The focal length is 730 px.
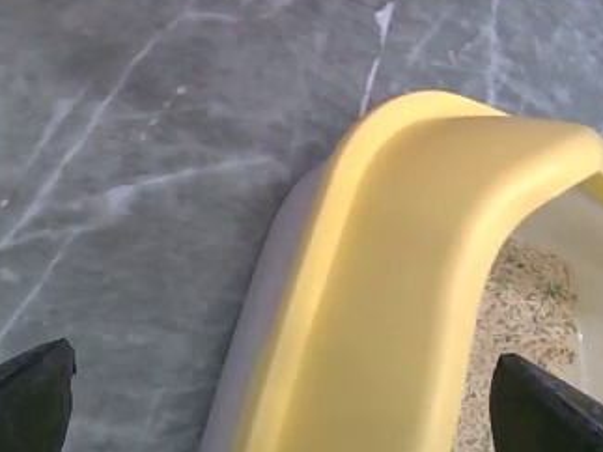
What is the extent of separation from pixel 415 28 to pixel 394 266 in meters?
0.211

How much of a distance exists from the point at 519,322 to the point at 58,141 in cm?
29.7

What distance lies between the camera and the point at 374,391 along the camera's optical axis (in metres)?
0.249

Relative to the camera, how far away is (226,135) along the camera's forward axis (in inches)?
13.93

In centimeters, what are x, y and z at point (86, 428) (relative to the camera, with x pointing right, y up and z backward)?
(-9.1, -8.6, -30.6)

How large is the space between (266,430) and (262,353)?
0.028m

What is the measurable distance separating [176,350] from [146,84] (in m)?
0.120

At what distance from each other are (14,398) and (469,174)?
18.3 cm

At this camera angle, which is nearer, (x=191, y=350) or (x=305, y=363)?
(x=305, y=363)

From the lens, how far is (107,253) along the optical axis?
316 millimetres

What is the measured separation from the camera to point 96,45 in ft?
1.050

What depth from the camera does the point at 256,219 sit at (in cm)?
35.9

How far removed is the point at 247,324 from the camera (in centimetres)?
32.5

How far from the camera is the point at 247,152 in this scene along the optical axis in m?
0.359

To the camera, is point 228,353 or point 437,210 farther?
point 228,353

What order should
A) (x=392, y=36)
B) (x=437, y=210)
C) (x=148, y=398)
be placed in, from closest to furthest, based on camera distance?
(x=437, y=210) → (x=148, y=398) → (x=392, y=36)

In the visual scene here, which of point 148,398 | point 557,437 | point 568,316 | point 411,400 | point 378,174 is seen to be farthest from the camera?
point 568,316

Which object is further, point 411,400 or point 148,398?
point 148,398

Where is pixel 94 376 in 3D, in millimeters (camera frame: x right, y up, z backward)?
(-89, -64, -309)

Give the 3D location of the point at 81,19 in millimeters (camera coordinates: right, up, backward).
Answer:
(-93, 87, -317)

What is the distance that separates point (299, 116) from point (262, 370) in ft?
0.512

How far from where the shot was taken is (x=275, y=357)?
26.6 centimetres

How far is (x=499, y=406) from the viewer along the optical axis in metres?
0.140
